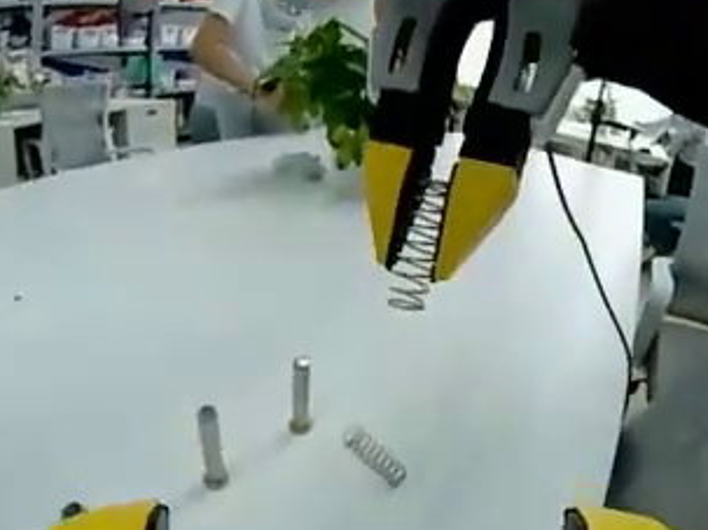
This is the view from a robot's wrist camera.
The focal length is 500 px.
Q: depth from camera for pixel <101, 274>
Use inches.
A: 21.5 inches
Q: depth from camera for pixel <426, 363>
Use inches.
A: 16.9 inches
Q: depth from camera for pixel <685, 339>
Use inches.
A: 43.5 inches
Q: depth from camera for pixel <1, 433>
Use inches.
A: 11.2 inches
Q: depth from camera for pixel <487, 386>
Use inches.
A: 15.8 inches
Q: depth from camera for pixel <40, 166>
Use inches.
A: 102.8 inches
